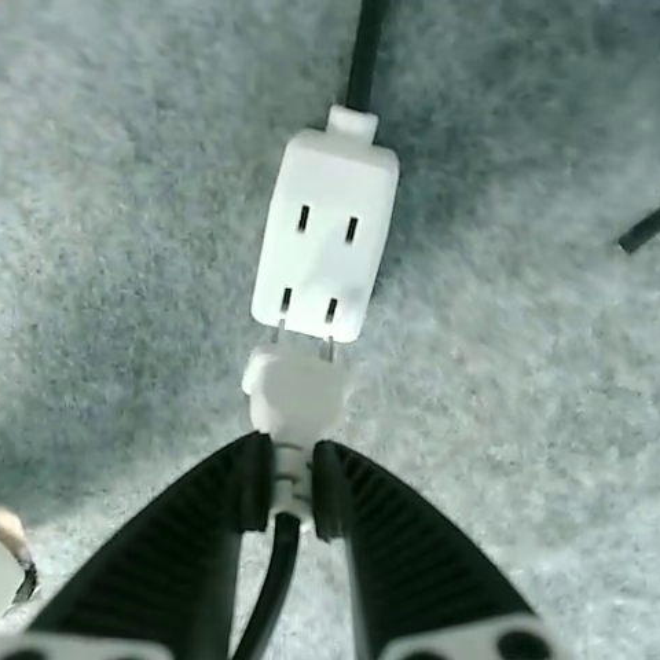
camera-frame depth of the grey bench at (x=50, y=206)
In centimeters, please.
17.0
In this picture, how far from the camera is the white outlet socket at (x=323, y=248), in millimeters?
149
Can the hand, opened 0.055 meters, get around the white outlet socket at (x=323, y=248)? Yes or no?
Yes
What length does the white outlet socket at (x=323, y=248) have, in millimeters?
55
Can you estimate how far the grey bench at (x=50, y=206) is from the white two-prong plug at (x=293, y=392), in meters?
0.093
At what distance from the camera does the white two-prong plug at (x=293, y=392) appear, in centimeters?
13.1
